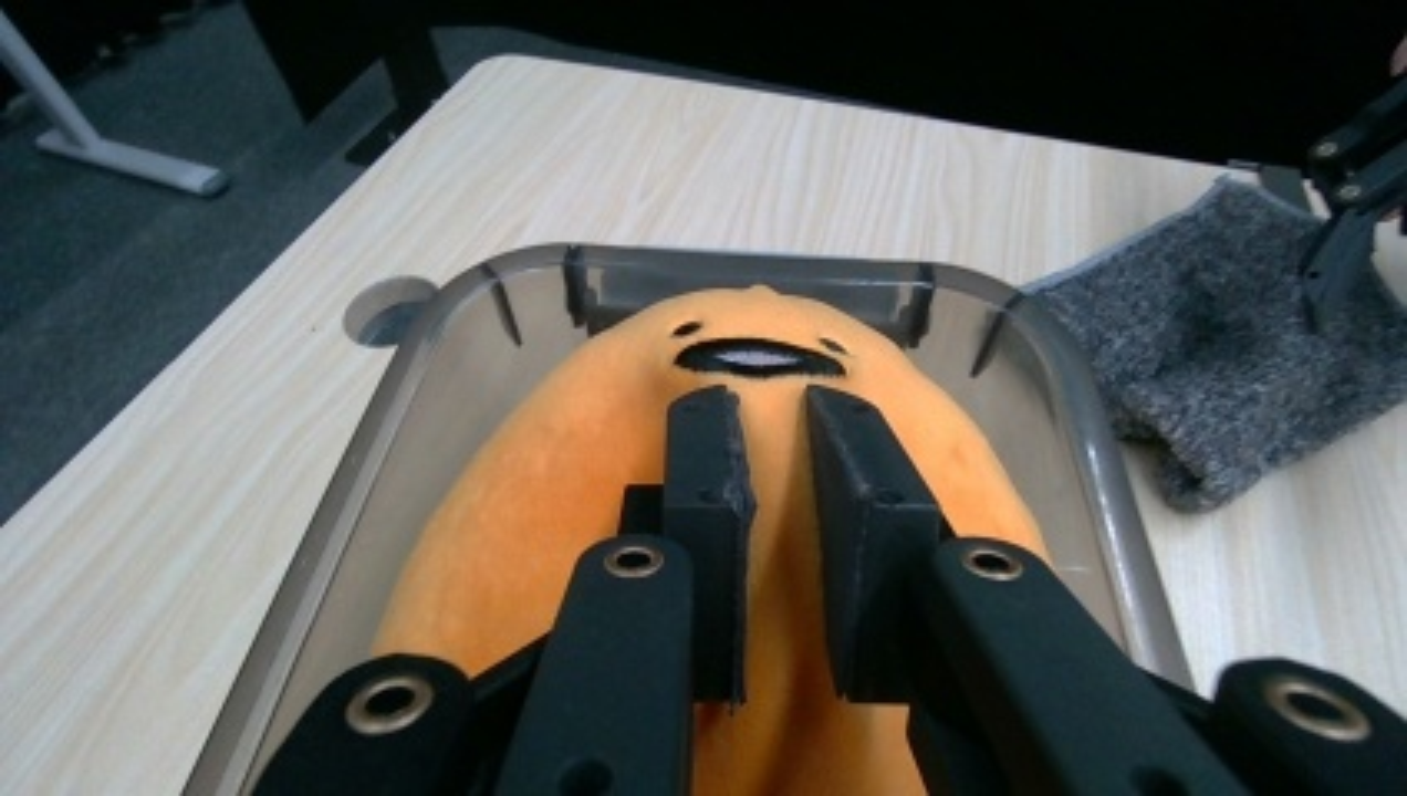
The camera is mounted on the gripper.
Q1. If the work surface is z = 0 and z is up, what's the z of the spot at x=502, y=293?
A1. ~12.4 cm.

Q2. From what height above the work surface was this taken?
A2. ~25.9 cm.

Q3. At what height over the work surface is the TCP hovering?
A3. ~16.4 cm.

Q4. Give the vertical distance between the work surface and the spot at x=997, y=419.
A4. ~10.3 cm.

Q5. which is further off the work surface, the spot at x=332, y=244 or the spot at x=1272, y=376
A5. The spot at x=1272, y=376.

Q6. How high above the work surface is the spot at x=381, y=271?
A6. ~0.0 cm.

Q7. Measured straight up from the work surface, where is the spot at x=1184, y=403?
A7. ~3.7 cm.

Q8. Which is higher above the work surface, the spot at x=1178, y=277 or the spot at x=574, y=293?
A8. The spot at x=574, y=293.

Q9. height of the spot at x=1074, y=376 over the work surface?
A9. ~12.9 cm.

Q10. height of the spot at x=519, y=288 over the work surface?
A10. ~12.3 cm.

